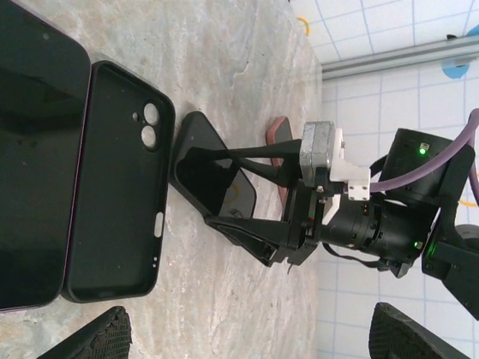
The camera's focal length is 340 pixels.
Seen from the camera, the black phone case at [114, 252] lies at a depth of 220 millimeters.
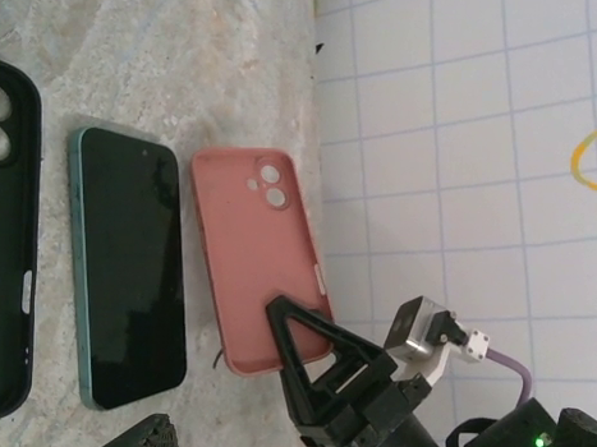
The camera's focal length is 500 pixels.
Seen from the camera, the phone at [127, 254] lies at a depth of 270 millimeters.
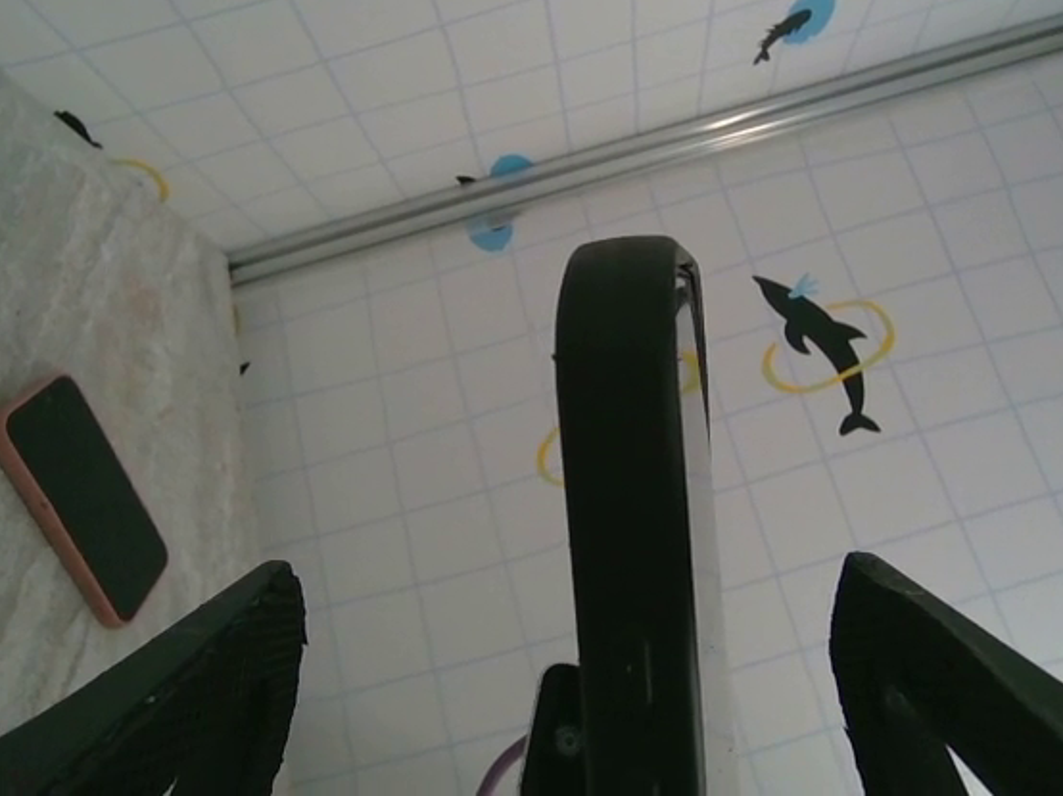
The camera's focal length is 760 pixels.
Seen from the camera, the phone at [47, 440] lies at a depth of 421 millimeters.
